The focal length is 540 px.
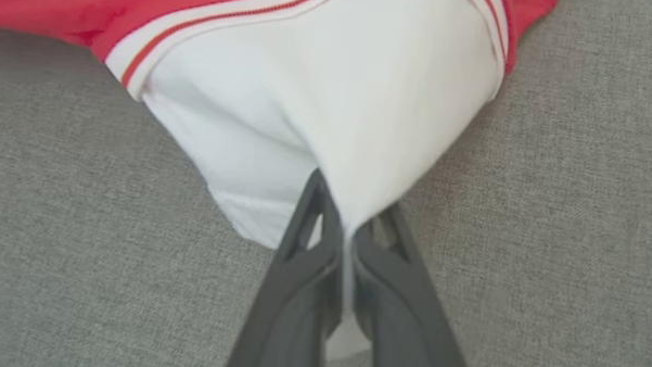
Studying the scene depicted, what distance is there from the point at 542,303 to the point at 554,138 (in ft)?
0.175

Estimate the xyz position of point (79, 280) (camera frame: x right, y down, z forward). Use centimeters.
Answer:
(-8.1, 3.2, 18.6)

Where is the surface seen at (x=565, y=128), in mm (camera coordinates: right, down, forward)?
(80, -18, 171)

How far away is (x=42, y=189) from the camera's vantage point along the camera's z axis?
0.656ft

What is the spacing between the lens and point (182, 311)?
0.175 m

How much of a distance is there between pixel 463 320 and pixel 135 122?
0.444 ft

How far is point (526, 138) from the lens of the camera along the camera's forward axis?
0.562ft

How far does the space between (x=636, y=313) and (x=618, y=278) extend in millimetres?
10

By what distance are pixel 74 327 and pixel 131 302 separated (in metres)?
0.020

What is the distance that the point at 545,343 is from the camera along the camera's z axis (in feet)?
0.492

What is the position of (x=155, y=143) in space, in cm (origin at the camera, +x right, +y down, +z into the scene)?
(-6.1, -1.5, 19.7)

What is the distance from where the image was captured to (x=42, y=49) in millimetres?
225

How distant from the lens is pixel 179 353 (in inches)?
6.73

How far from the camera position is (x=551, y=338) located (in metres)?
0.150

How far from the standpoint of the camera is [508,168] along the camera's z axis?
0.555 ft

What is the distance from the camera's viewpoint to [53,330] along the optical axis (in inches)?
7.19

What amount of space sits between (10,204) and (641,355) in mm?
212
